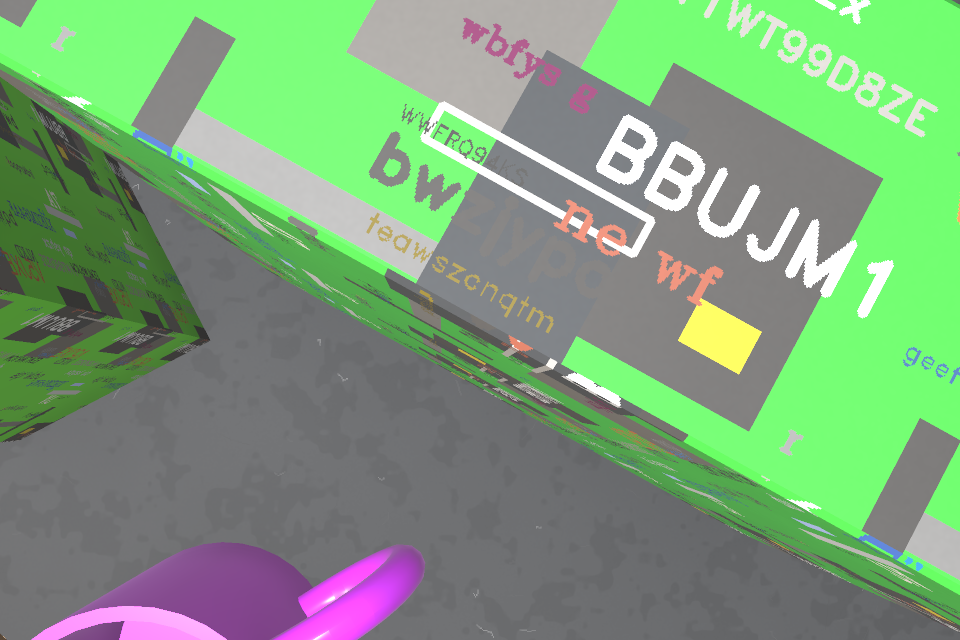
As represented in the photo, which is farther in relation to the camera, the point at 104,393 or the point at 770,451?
the point at 104,393

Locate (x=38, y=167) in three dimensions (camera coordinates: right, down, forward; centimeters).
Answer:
(-9.4, -3.2, 24.7)

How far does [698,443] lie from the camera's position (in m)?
0.114

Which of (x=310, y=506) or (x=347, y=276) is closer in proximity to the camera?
(x=347, y=276)

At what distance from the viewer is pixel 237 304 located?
34.8cm

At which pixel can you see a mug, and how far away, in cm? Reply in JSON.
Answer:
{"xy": [246, 598], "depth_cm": 27.8}

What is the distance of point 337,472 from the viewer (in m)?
0.345

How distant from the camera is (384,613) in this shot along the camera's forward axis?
0.260 meters

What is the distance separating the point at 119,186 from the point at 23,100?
65mm

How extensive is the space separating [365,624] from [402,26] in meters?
0.172

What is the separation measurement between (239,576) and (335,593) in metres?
0.030

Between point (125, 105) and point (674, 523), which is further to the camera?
point (674, 523)

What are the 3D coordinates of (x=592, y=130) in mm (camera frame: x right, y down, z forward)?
(11, -19, 115)

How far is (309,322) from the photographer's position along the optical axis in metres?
0.348

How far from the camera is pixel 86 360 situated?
275mm

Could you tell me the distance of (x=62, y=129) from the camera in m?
0.293

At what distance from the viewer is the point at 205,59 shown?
115 millimetres
